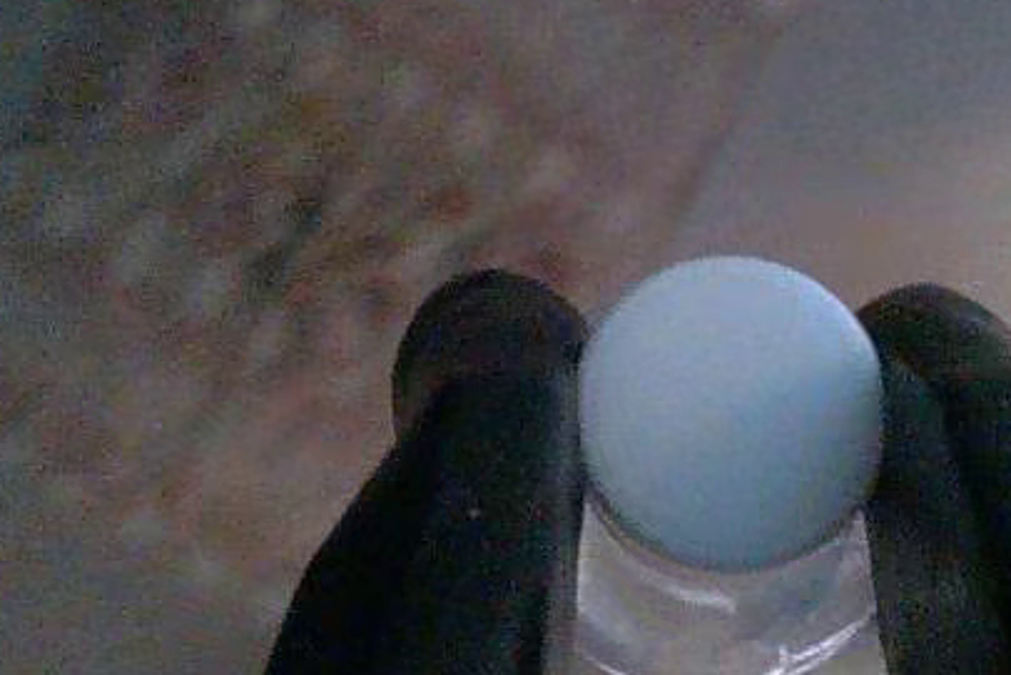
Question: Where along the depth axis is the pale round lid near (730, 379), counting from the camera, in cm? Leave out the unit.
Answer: 8.7

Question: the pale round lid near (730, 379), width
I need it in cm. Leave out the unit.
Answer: 2.6

